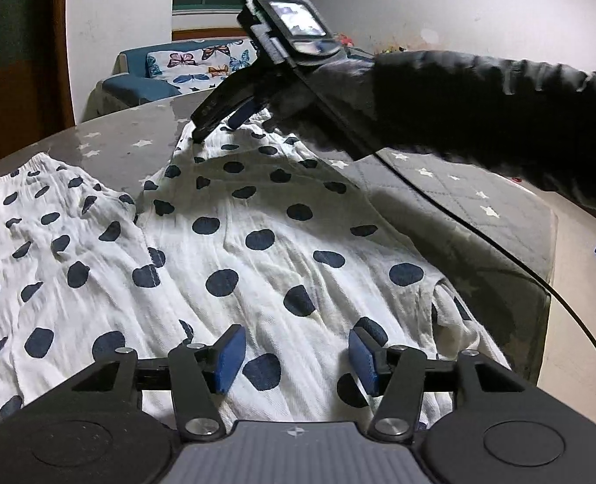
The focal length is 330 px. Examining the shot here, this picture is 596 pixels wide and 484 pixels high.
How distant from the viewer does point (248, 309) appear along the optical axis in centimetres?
18.6

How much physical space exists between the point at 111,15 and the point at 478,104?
7.353 feet

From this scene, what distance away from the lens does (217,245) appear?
0.754ft

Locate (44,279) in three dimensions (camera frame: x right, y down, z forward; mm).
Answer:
(-179, 24, 177)

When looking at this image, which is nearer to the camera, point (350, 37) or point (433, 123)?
point (433, 123)

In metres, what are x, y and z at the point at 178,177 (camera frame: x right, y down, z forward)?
(-0.119, -0.065, 0.305)

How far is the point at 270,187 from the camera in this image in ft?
0.985

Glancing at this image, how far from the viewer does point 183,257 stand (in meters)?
0.212

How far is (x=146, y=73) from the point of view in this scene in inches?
67.29

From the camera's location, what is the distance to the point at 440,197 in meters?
0.328

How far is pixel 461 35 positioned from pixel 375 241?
301.0 cm

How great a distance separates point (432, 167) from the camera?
1.288 ft

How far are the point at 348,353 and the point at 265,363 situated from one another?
4.3 centimetres

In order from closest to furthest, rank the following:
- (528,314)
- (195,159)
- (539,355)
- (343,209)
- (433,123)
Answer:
(539,355) → (528,314) → (433,123) → (343,209) → (195,159)

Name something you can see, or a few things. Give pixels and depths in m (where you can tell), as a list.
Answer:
- black glove (343, 87): 0.258 m
- black cable (509, 253)
- table (483, 209): 0.319 m

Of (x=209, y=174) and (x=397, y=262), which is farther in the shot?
(x=209, y=174)

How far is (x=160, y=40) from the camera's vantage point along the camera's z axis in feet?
5.884

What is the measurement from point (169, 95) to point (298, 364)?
1449mm
